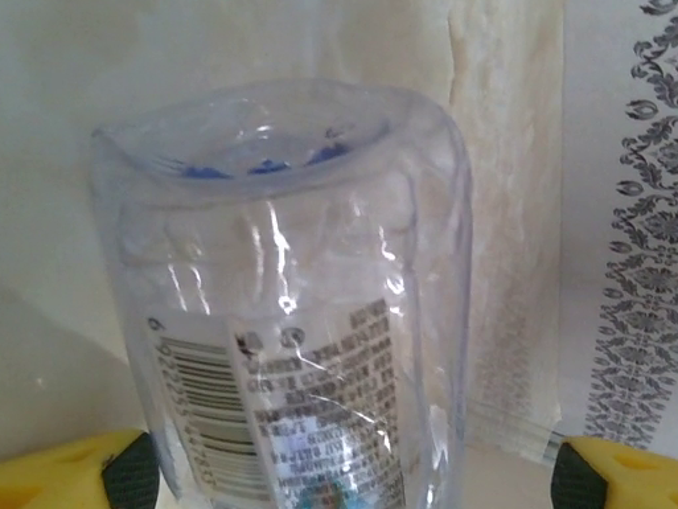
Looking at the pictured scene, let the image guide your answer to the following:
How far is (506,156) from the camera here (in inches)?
9.24

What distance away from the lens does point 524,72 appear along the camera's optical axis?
0.741 ft

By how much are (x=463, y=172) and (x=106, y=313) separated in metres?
0.15

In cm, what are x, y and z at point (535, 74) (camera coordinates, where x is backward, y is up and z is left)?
(-24.1, 8.3, -9.2)

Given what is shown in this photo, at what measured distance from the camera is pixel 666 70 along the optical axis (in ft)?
0.82

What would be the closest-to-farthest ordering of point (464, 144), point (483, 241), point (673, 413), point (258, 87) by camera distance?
point (258, 87)
point (464, 144)
point (483, 241)
point (673, 413)

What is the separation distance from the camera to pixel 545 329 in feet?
1.39

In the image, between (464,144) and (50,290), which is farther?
(464,144)

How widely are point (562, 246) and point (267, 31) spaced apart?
13.38 inches

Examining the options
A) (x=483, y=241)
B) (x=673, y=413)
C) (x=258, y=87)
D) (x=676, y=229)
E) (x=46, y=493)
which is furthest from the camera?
(x=673, y=413)

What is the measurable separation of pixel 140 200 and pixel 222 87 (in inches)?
1.05

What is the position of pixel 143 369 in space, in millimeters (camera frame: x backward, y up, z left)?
(-95, -21, 36)

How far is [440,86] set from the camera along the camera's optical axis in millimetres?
164

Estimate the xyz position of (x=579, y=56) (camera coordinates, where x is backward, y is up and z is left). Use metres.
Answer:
(-0.267, 0.103, -0.125)

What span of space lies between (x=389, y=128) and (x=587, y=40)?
177mm

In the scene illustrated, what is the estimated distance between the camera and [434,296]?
0.20 metres

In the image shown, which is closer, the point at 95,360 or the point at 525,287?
the point at 95,360

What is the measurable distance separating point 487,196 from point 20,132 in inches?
7.44

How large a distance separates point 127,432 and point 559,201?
325mm

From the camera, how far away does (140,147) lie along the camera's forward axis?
84 millimetres

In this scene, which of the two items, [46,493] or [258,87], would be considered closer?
[46,493]

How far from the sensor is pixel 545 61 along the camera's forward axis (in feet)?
0.81

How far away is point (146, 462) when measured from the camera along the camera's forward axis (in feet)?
0.29
